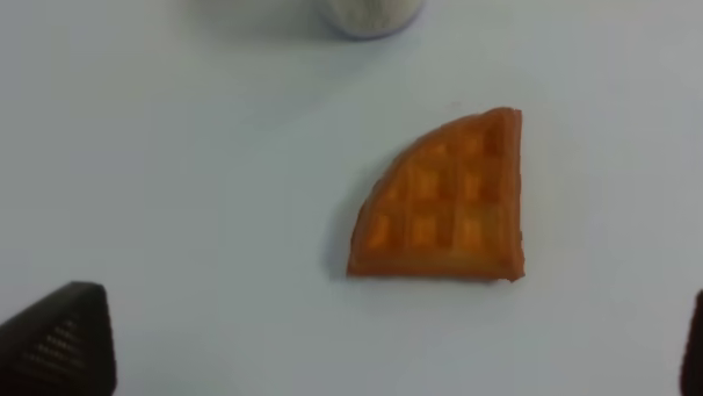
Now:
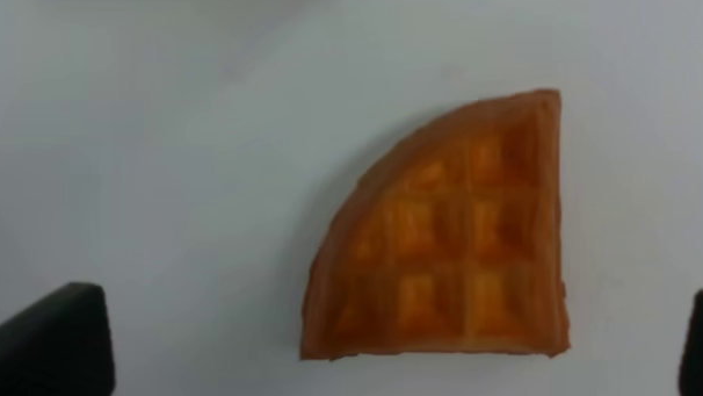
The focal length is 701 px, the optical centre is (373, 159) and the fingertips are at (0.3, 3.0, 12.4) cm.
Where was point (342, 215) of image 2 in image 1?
[381, 176]
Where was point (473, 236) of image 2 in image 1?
[462, 189]
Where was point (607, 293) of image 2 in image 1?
[552, 245]
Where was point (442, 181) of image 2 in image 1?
[444, 155]
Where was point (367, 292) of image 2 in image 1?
[392, 221]
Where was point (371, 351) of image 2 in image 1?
[392, 264]
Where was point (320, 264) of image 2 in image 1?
[364, 209]
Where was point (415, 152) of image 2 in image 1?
[428, 139]
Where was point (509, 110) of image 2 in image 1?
[488, 116]
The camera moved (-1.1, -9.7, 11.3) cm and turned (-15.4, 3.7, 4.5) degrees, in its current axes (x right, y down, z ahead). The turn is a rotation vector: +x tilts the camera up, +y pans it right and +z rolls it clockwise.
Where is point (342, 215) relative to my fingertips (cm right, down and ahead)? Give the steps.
Match in image 1: (381, 176)
Lens distortion: small
Corrected for the turn = (381, 176) rotated by (15.4, -3.7, -4.5) degrees = (329, -15)
Disparity in y = -15 - 215 = -230 px
Pixels from centre = -15 - 159 = -174 px
Depth = (focal length * move down - pixels from centre * move ahead) / disparity = (701 * (-9.7) - (-174) * 11.3) / (-230) = (-6799.7 - (-1966.2)) / (-230) = -4833.5 / (-230) = 21.0 cm
Right of the camera = (x - centre x) * depth / focal length = (342 - 373) * 21.0 / 701 = -0.9 cm
Down from the camera = (y - centre y) * depth / focal length = (215 - 159) * 21.0 / 701 = 1.7 cm
From the fingertips = (right, down, depth) - fingertips = (-0.9, 1.7, 21.0) - (0.3, 3.0, 12.4) = (-1.2, -1.3, 8.6) cm
Between the fingers? no
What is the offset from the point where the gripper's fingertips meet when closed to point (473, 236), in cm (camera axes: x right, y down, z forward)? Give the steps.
Match in image 1: (462, 189)
Lens distortion: small
Corrected for the turn = (462, 189) rotated by (15.4, -3.7, -4.5) degrees = (412, -7)
Disparity in y = -7 - 236 = -243 px
Pixels from centre = -7 - 159 = -166 px
Depth = (focal length * move down - pixels from centre * move ahead) / disparity = (701 * (-9.7) - (-166) * 11.3) / (-243) = (-6799.7 - (-1875.8)) / (-243) = -4923.9 / (-243) = 20.3 cm
Right of the camera = (x - centre x) * depth / focal length = (473 - 373) * 20.3 / 701 = 2.9 cm
Down from the camera = (y - centre y) * depth / focal length = (236 - 159) * 20.3 / 701 = 2.2 cm
From the fingertips = (right, down, depth) - fingertips = (2.9, 2.2, 20.3) - (0.3, 3.0, 12.4) = (2.6, -0.8, 7.9) cm
Between the fingers? no
